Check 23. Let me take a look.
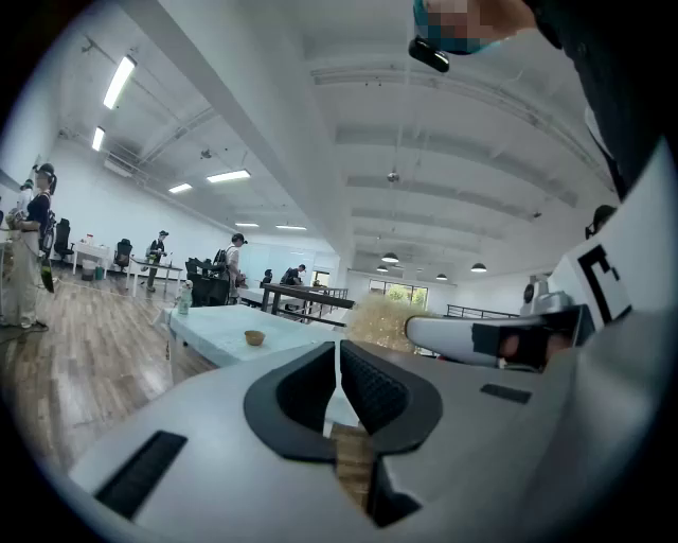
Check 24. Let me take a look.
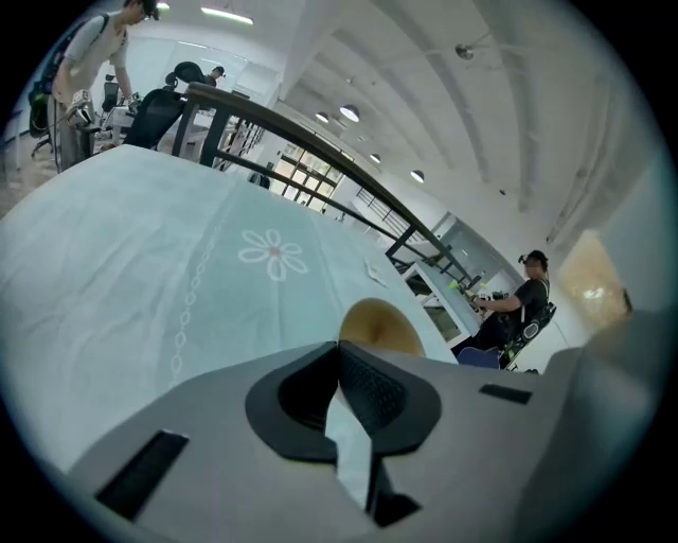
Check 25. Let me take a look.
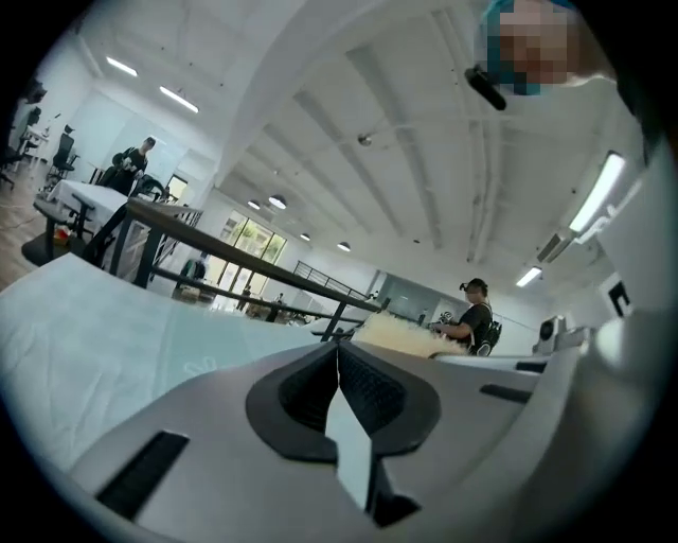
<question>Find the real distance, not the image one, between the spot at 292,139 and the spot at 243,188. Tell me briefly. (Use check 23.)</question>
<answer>Somewhere around 3.96 m.</answer>
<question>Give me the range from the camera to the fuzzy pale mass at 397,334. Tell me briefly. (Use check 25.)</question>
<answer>The depth is 0.12 m.</answer>
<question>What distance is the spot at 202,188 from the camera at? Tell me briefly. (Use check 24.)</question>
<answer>Around 0.32 m.</answer>
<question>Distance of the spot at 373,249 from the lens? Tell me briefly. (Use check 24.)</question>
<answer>Estimated at 0.74 m.</answer>
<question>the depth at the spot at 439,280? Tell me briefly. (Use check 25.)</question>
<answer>The camera is 4.69 m from the spot at 439,280.</answer>
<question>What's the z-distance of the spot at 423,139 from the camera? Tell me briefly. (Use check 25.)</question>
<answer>Its depth is about 2.01 m.</answer>
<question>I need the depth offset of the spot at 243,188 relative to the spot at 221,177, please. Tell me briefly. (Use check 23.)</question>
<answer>Approximately 1.67 m.</answer>
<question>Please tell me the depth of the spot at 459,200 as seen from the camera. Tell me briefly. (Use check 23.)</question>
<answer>Around 3.26 m.</answer>
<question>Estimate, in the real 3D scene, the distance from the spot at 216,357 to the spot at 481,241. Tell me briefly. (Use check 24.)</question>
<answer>Just about 6.11 m.</answer>
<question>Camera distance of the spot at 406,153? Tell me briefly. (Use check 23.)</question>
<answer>That's 2.46 m.</answer>
